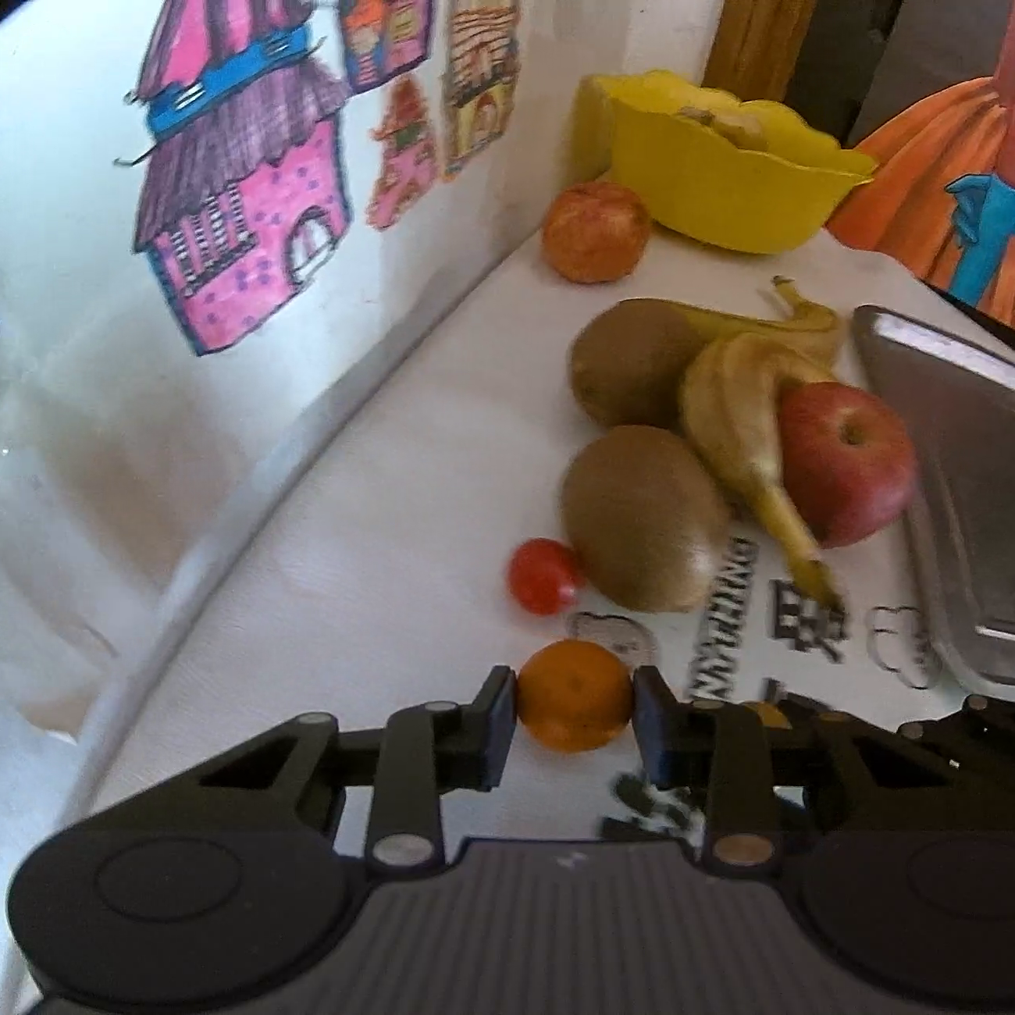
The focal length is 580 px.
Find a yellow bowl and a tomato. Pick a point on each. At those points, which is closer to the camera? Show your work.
Yellow bowl: pixel (734, 195), depth ≈ 30.9 cm
Tomato: pixel (543, 577), depth ≈ 18.1 cm
Depths: 18.1 < 30.9
Closer: tomato
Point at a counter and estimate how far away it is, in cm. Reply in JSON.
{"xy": [351, 593], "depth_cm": 18.5}
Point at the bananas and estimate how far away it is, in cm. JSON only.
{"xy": [750, 421], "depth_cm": 18.5}
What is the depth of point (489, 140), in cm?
22.6
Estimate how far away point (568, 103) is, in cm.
30.5
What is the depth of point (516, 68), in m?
0.21
